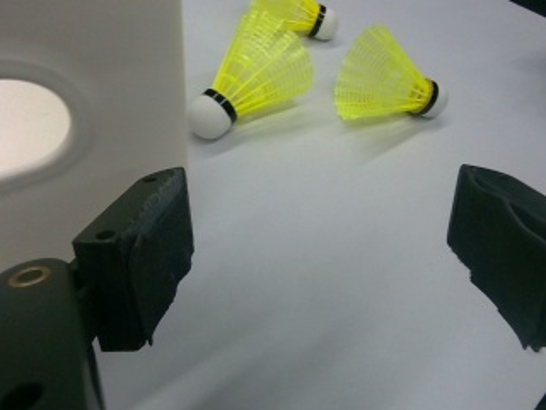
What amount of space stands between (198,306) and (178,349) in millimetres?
20

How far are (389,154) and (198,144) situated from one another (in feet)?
0.427

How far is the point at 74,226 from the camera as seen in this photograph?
0.132 m

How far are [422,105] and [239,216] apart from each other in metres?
0.164

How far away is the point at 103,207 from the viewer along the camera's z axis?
0.428 ft

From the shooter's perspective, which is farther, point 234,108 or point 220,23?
point 220,23

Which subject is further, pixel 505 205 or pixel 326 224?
pixel 326 224

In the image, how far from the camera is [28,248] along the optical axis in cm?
12.9

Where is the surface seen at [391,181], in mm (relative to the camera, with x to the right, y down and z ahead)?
(78, -15, 238)

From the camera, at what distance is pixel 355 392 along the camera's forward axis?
0.156m

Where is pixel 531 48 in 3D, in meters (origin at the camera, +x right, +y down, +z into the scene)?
(0.296, -0.179, 0.403)

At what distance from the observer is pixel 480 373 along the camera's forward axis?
16.5 centimetres

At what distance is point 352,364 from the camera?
0.162 m

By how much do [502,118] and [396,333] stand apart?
0.763 ft

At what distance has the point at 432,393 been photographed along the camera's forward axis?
0.158m

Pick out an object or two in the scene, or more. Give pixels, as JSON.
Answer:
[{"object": "bin wall", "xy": [62, 103]}]

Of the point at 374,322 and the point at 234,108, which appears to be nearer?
the point at 374,322

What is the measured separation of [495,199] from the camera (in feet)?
0.266
